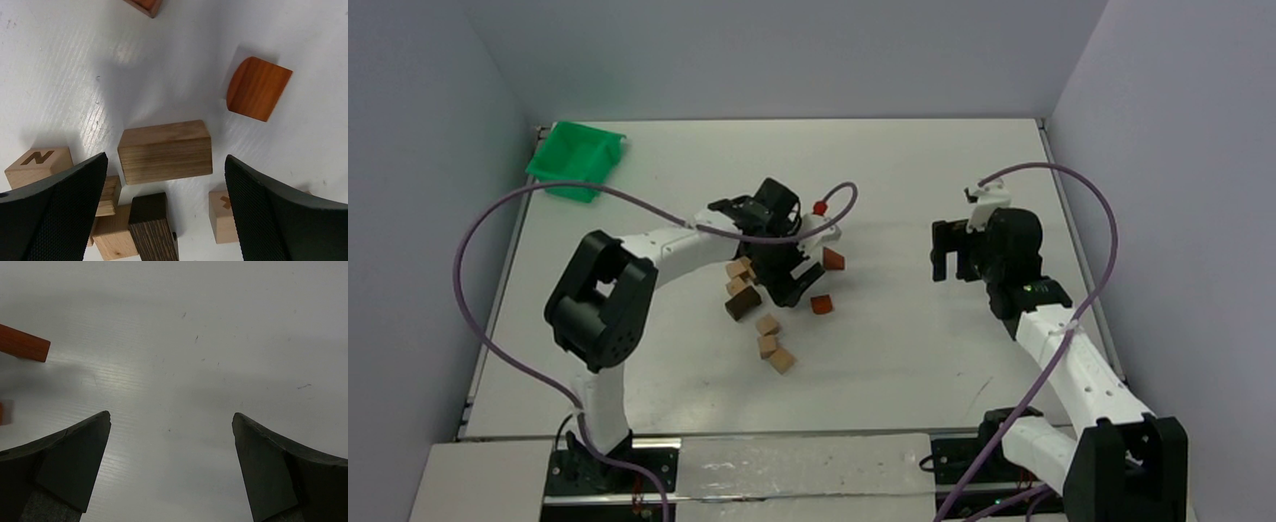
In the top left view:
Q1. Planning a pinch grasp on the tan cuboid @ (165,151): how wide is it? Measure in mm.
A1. Somewhere near 40 mm.

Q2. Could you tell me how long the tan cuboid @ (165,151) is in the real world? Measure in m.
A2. Looks like 0.059 m.

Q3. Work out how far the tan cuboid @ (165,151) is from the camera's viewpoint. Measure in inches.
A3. About 5.3 in from the camera.

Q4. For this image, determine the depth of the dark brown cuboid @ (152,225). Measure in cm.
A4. Around 16.0 cm.

